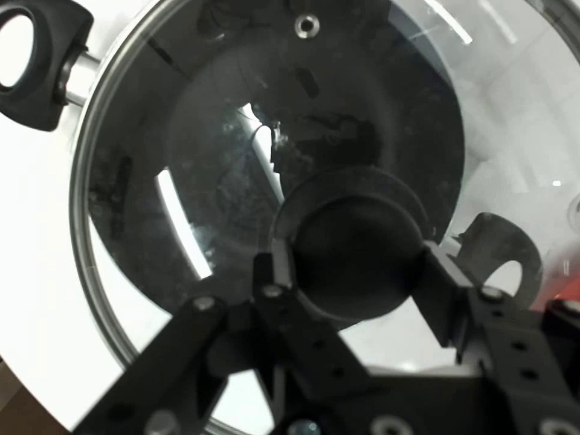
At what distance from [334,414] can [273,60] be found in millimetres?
157

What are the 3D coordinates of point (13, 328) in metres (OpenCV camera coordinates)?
(-0.274, 0.111, 0.427)

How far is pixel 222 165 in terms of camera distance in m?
0.207

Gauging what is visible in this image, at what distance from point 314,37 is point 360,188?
7.6cm

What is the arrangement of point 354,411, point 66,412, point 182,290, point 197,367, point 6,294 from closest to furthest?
point 354,411, point 197,367, point 182,290, point 6,294, point 66,412

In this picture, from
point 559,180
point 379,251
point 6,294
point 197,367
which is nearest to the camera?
point 197,367

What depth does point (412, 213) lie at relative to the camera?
0.536 feet

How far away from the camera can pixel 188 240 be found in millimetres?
219

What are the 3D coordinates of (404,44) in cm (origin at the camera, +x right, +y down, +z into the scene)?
(5.0, -7.6, 19.8)

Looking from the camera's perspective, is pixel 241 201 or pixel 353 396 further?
pixel 241 201

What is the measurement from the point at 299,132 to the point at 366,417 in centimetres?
14.7

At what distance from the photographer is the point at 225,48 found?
0.193 m

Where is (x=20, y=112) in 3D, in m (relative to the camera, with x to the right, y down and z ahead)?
(-0.168, -0.066, 0.270)

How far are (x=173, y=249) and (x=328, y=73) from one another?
112 mm

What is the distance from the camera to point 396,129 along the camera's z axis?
0.680 ft

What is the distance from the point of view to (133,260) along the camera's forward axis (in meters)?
0.222

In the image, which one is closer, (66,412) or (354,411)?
(354,411)

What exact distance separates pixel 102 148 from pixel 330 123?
106mm

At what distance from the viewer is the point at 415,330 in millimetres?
427

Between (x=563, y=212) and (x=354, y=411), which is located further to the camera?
(x=563, y=212)

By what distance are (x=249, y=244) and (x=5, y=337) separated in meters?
0.357

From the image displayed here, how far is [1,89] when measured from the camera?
26.2 cm

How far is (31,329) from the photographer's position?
42.8cm
